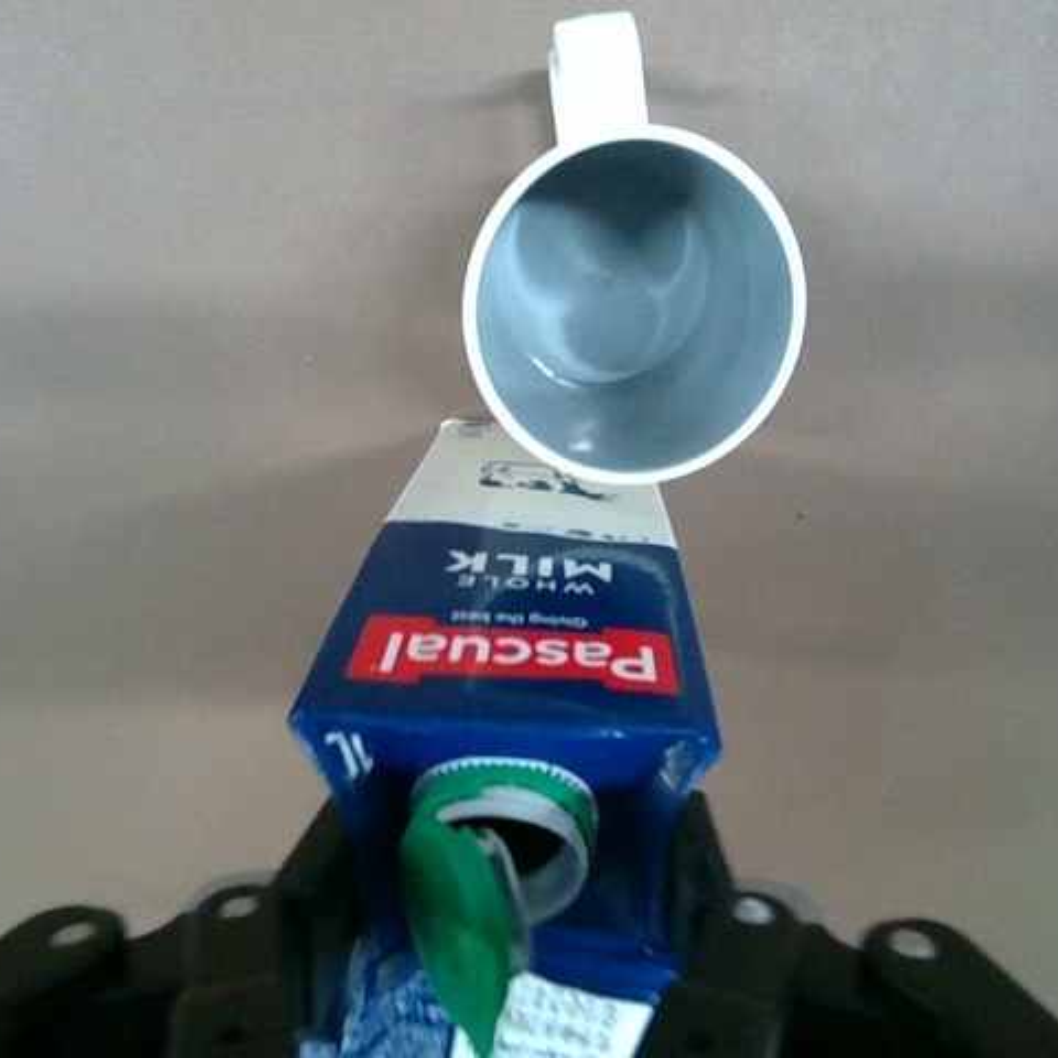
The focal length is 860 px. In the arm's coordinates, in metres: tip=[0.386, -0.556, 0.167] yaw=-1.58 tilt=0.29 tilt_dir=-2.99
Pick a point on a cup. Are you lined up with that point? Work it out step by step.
Cup: pixel (635, 303)
Where the gripper would land: (517, 861)
Error right in the image ≈ 0.040 m
Error up in the image ≈ 0.086 m
Image right, in the arm's axes = (cos(yaw), sin(yaw)) = (cos(-1.58), sin(-1.58)) = (-0.009, -1.000)
Image up, in the arm's axes = (-sin(yaw), cos(yaw)) = (1.000, -0.009)
Move = error right * image right + error up * image up = 0.040 * (-0.009, -1.000) + 0.086 * (1.000, -0.009) = (0.086, -0.041) m
Goal = tip + move = (0.386, -0.556) + (0.086, -0.041) = (0.472, -0.597) m
Length of the move = sqrt(0.086^2 + (-0.041)^2) = 0.095 m
Lined up (within 0.02 m)? 0.095 >= 0.02, so no
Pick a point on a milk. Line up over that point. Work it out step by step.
Milk: pixel (521, 662)
Where the gripper would land: (517, 861)
Error right in the image ≈ 0.003 m
Error up in the image ≈ 0.046 m
Image right, in the arm's axes = (cos(yaw), sin(yaw)) = (cos(-1.58), sin(-1.58)) = (-0.009, -1.000)
Image up, in the arm's axes = (-sin(yaw), cos(yaw)) = (1.000, -0.009)
Move = error right * image right + error up * image up = 0.003 * (-0.009, -1.000) + 0.046 * (1.000, -0.009) = (0.046, -0.003) m
Goal = tip + move = (0.386, -0.556) + (0.046, -0.003) = (0.432, -0.559) m
Length of the move = sqrt(0.046^2 + (-0.003)^2) = 0.046 m
Lined up to begin with (within 0.02 m)? 0.046 >= 0.02, so no
